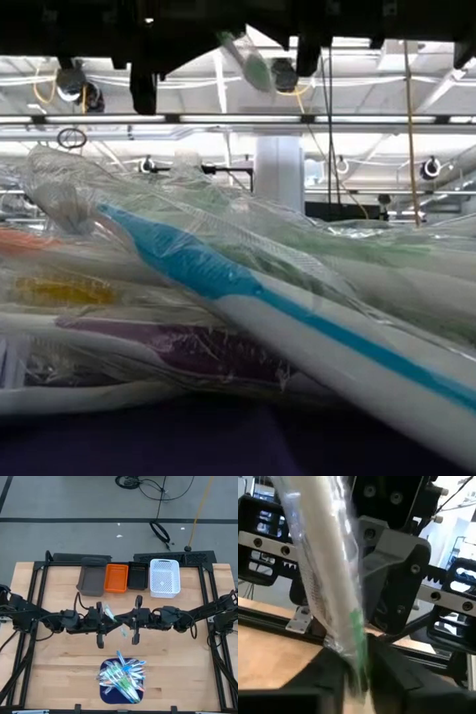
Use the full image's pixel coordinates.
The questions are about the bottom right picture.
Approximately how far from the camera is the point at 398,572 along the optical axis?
137mm

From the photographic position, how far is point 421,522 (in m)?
0.173

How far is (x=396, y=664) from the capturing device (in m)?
0.074

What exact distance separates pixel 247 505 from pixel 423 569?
0.393 ft

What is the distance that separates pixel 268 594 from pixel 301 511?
3.285 metres

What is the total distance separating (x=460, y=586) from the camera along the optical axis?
157 millimetres

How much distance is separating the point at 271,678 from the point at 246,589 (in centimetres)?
311.8

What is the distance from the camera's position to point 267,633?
557mm

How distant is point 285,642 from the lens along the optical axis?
1.771 ft

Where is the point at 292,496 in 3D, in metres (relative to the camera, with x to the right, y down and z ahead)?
(-0.018, -0.027, 0.061)

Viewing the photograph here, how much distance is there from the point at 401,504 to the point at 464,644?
10.4cm

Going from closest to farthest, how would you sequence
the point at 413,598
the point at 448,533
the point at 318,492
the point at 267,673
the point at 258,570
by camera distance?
1. the point at 318,492
2. the point at 413,598
3. the point at 258,570
4. the point at 267,673
5. the point at 448,533

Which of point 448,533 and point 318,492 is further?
point 448,533

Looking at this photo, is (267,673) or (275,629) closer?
(267,673)

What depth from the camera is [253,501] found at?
0.145 meters

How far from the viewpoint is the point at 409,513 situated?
0.537 ft

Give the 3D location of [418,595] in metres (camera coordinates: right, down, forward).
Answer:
(0.039, 0.001, 0.152)
